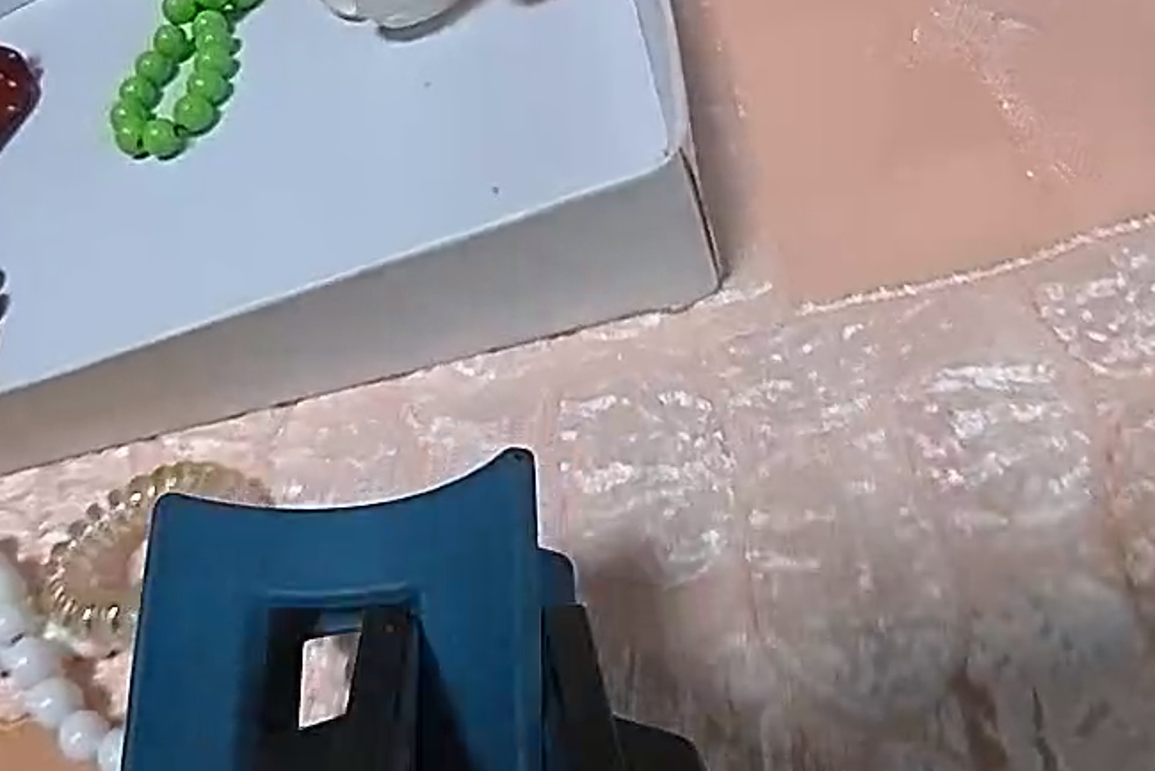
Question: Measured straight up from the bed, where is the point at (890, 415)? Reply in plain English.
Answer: Its height is 0.0 cm.

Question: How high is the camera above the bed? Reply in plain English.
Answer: The camera is at 15.1 cm.

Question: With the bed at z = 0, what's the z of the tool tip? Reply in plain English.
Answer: The drop is 3.2 cm.

